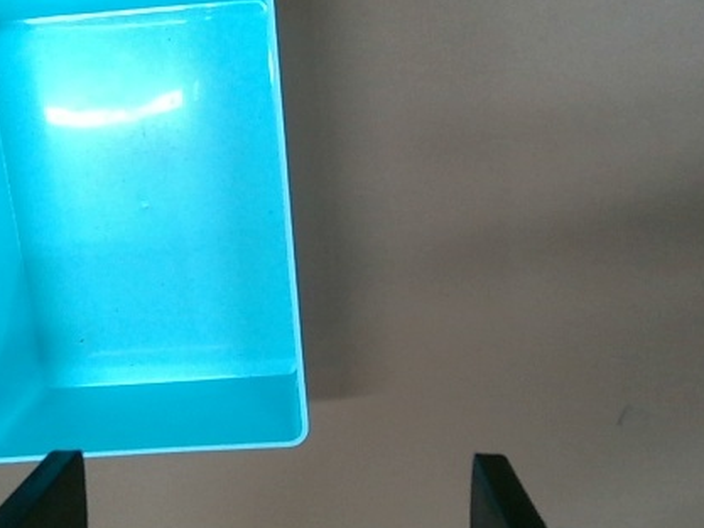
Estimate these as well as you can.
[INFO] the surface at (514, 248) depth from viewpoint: 536 mm.
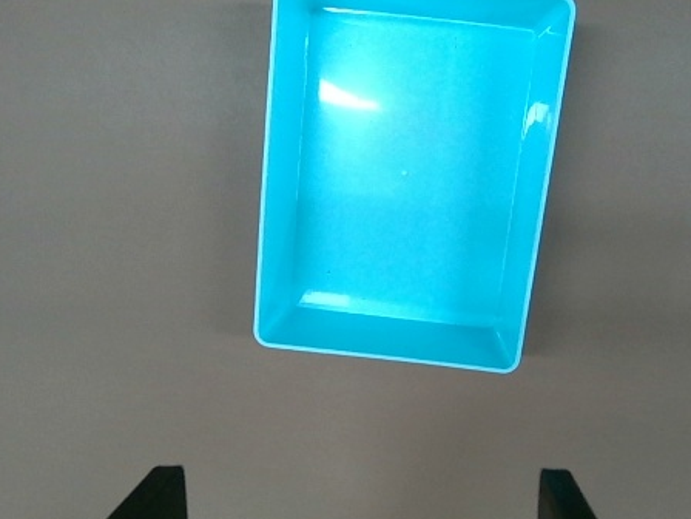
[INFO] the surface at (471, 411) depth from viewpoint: 647 mm.
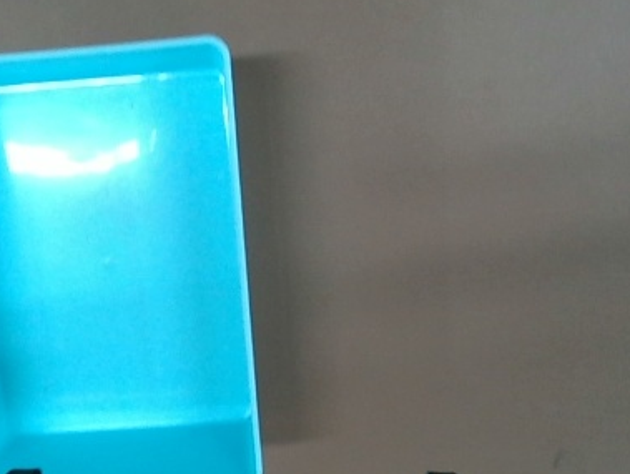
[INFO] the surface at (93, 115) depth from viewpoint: 518 mm.
